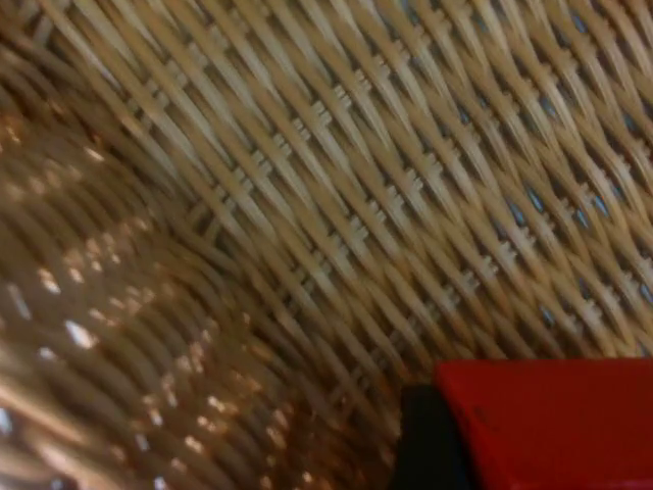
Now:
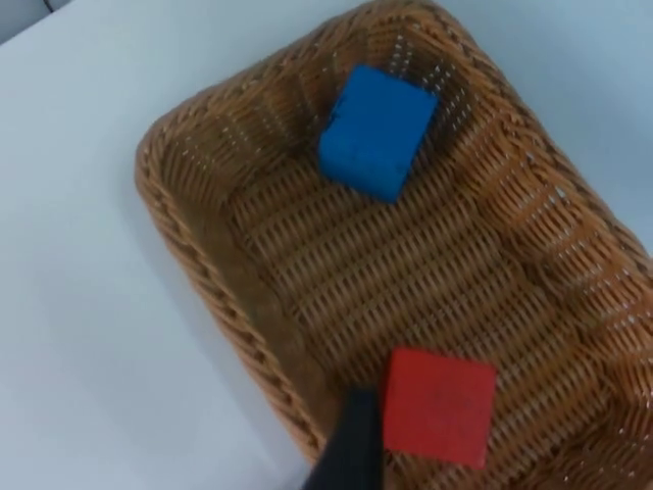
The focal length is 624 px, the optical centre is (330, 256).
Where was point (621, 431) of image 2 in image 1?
on the gripper
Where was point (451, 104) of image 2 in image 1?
out of view
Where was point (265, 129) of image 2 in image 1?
out of view
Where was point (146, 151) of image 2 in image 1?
out of view
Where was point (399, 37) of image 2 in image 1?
out of view
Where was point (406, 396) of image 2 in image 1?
out of view
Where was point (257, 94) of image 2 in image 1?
out of view
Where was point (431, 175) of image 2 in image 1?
out of view
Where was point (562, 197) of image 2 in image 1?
out of view
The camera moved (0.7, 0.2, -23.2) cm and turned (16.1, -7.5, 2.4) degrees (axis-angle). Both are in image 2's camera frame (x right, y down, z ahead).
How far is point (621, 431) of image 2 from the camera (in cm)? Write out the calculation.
In image 1: it moves with the camera, so can't triangulate
Depth ≈ 9.4 cm
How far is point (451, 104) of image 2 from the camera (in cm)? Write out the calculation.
In image 1: out of view, so can't triangulate
Depth ≈ 36.6 cm
